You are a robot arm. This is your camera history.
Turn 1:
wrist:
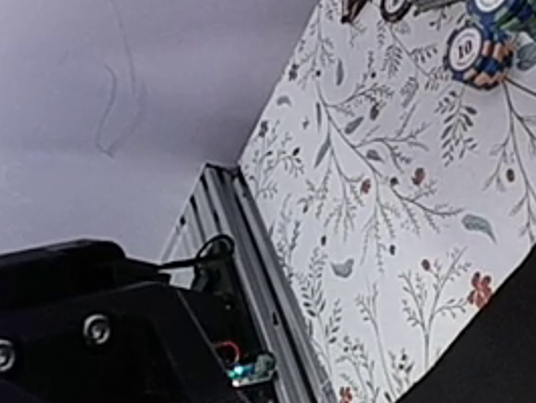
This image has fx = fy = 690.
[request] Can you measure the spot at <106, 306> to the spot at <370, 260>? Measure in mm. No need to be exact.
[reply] 338
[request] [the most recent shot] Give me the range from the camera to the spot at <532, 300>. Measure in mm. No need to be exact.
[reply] 320
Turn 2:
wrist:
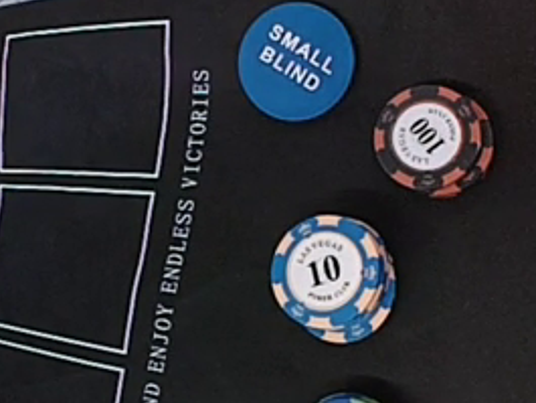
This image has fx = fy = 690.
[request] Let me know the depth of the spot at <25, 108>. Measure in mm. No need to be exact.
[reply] 328
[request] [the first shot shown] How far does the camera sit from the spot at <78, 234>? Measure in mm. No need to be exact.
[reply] 775
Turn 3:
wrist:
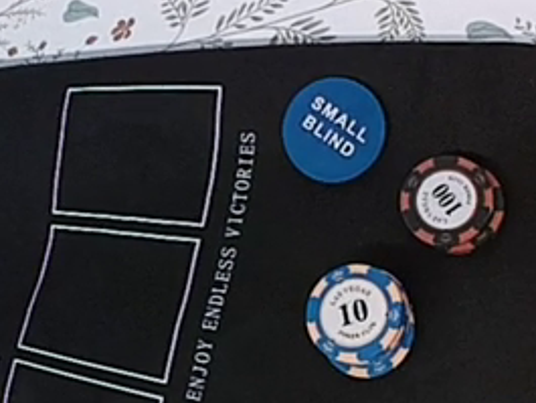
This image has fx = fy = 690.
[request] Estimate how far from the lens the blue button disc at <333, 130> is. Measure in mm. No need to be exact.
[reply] 314
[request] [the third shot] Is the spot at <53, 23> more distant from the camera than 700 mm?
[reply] no
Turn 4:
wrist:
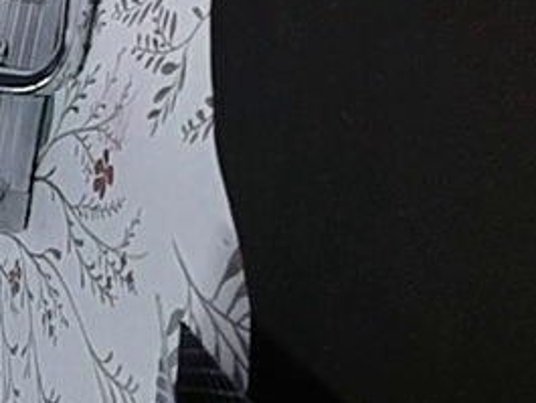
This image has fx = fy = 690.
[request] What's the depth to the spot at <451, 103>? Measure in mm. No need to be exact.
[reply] 66
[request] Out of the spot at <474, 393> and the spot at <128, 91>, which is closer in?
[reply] spot at <474, 393>
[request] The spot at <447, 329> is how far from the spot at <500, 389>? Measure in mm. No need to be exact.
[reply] 9
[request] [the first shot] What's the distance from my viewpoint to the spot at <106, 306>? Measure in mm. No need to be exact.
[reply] 133
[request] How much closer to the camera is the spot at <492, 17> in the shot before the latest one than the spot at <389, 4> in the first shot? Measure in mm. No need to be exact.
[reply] 188
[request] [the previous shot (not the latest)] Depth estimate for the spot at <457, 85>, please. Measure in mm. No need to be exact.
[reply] 301
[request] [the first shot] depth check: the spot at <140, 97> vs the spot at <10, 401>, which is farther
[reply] spot at <140, 97>
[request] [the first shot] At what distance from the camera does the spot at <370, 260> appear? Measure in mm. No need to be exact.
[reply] 455
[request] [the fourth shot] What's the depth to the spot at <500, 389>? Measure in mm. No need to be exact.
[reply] 63
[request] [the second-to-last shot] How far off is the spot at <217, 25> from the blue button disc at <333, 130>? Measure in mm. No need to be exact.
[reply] 109
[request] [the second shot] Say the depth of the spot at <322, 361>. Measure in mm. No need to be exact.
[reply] 250
